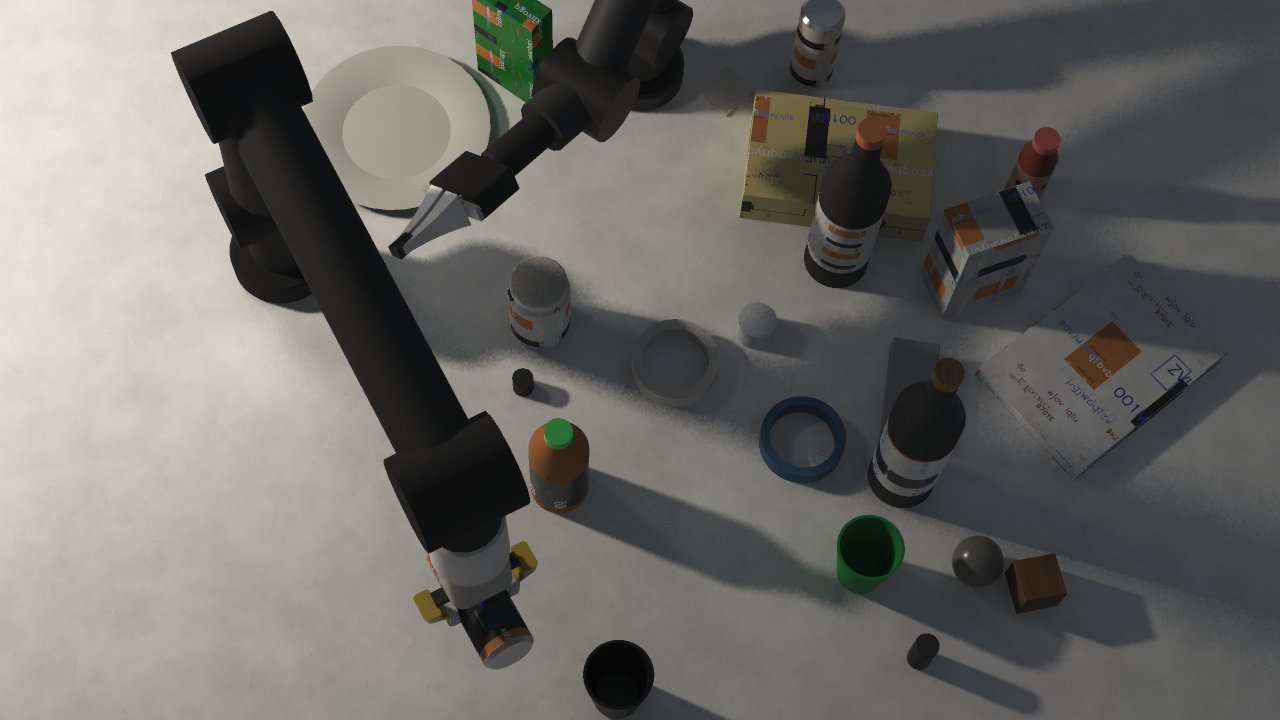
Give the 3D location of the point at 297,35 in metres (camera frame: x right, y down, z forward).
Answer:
(-0.424, -0.401, 2.340)

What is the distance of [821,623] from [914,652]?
111 millimetres

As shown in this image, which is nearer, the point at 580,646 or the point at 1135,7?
the point at 580,646

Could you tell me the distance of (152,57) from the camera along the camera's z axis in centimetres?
232.1

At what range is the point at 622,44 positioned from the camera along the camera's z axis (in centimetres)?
202.6

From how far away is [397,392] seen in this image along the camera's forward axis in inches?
63.24

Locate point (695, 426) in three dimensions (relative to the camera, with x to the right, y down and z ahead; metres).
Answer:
(0.063, 0.076, 2.150)

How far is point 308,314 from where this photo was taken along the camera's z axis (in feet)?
7.187

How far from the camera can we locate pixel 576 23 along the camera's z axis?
236.0cm

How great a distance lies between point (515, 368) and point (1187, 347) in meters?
0.776

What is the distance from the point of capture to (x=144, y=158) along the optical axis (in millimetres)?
2265

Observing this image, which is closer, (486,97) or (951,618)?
(951,618)

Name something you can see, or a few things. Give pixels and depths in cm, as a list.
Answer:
- jar (539,302): 208.3 cm

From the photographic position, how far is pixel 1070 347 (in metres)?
2.181

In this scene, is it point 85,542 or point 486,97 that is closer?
point 85,542

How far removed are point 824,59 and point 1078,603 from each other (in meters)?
0.706

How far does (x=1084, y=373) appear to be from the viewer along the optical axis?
2.169m

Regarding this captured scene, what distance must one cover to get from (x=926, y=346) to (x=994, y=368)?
8.2 cm
